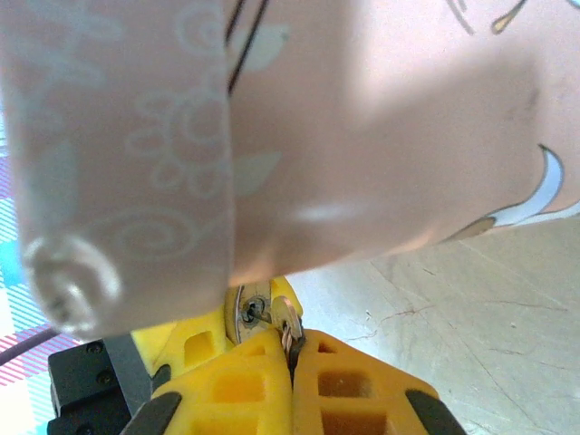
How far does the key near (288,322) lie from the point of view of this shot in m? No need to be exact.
0.09
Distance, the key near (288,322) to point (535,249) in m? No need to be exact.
0.07
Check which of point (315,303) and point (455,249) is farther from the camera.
point (315,303)
